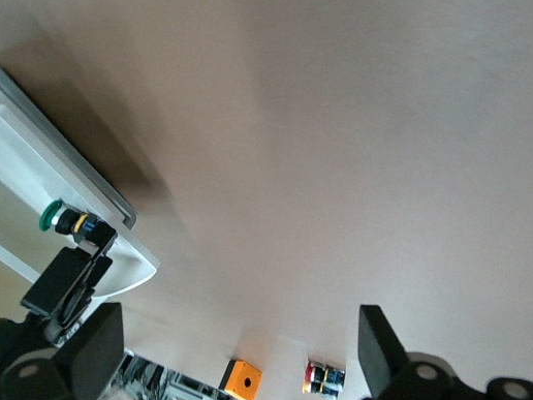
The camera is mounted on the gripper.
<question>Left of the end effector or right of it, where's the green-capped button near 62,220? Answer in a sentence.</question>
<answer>With the gripper as reference, the green-capped button near 62,220 sits to the left.</answer>
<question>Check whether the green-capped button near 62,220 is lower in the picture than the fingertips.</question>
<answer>No.</answer>
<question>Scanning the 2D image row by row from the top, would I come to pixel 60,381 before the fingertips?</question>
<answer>No.</answer>
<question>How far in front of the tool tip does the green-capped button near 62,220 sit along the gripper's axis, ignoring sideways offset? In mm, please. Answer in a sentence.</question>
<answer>Counting only the direction the gripper points, the green-capped button near 62,220 is ahead of the jaw tips by 266mm.</answer>
